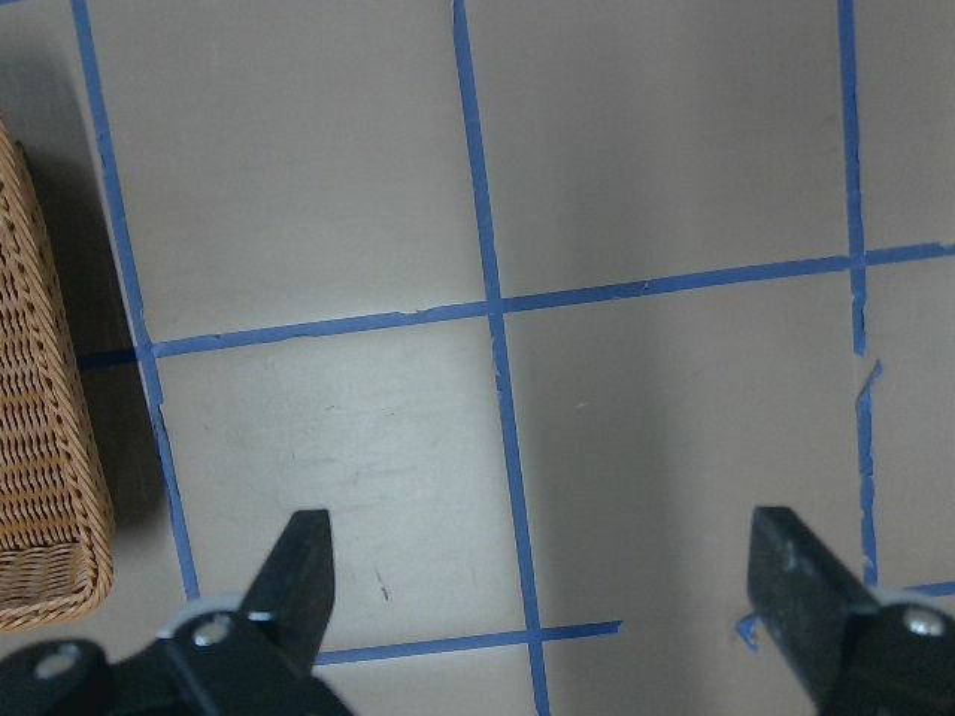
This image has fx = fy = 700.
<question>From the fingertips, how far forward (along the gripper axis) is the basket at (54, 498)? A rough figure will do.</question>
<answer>~28 centimeters</answer>
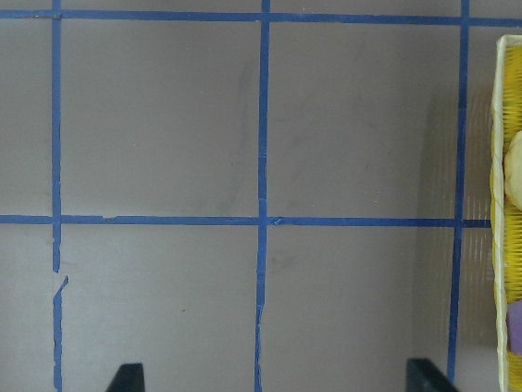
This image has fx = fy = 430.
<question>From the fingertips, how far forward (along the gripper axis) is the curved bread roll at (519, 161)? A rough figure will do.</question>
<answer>~32 centimeters</answer>
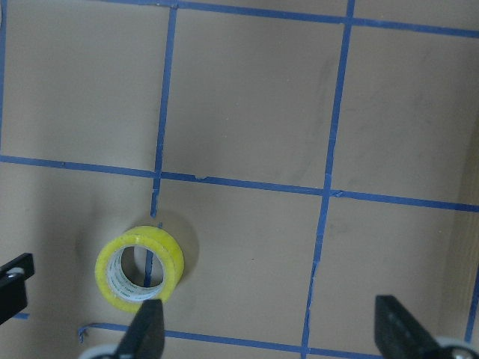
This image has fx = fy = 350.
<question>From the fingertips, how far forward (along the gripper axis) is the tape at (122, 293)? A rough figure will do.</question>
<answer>~30 centimeters</answer>
